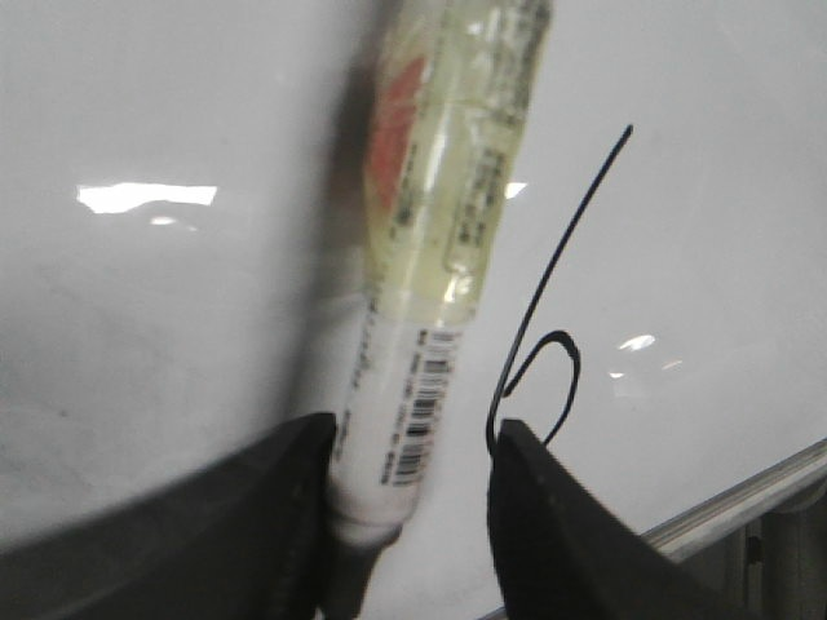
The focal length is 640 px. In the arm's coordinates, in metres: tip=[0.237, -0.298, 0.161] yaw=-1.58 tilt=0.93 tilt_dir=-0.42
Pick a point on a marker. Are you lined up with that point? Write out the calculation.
Marker: pixel (433, 247)
Going straight down, the gripper lands at: (412, 465)
Gap right in the image: about -0.013 m (measured parallel to the ground, though from here the point appears right of the landing spot)
Gap up in the image: about 0.028 m
Image right, in the arm's axes = (cos(yaw), sin(yaw)) = (cos(-1.58), sin(-1.58)) = (-0.009, -1.000)
Image up, in the arm's axes = (-sin(yaw), cos(yaw)) = (1.000, -0.009)
Move = gap right * image right + gap up * image up = -0.013 * (-0.009, -1.000) + 0.028 * (1.000, -0.009) = (0.028, 0.013) m
New position = tip + move = (0.237, -0.298) + (0.028, 0.013) = (0.265, -0.285) m
Length of the move = sqrt(0.028^2 + 0.013^2) = 0.031 m
Lined up (within 0.02 m)? 0.031 >= 0.02, so no
